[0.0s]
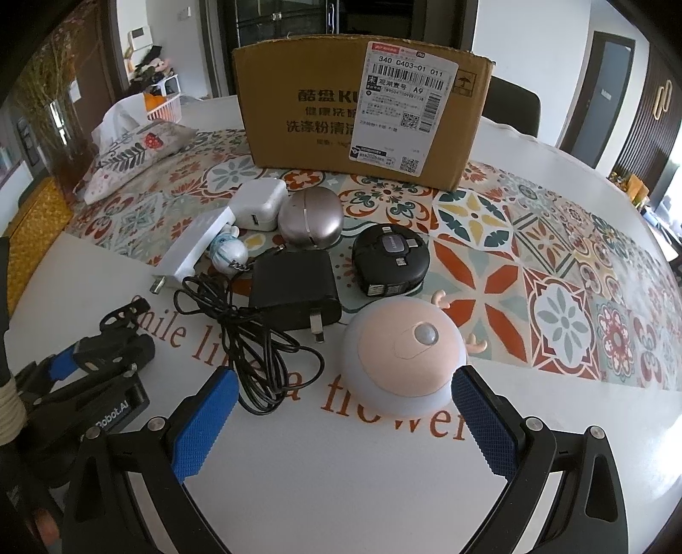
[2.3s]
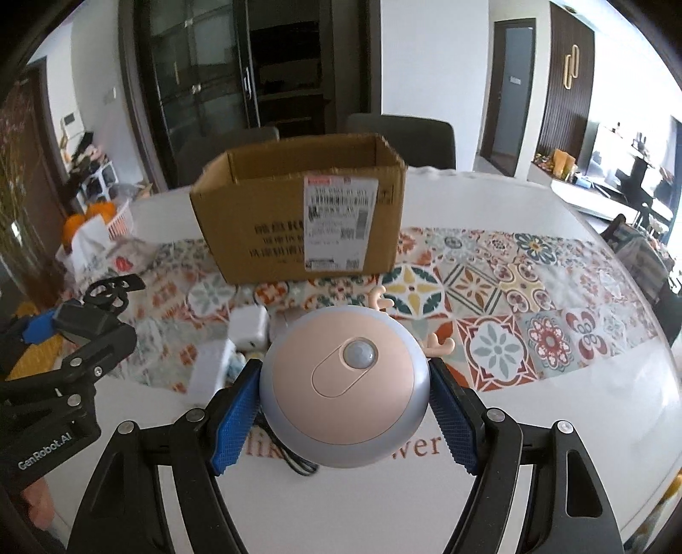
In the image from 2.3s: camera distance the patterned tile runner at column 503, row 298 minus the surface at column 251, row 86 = -76.3 centimeters
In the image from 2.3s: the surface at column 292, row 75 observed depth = 234.0 centimeters
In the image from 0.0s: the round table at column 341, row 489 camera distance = 11.3 centimeters
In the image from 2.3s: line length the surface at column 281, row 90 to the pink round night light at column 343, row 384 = 358.4 centimeters
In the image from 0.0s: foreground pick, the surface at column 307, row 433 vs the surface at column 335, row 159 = the surface at column 307, row 433
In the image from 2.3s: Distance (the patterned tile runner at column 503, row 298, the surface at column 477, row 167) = 312.1 centimeters
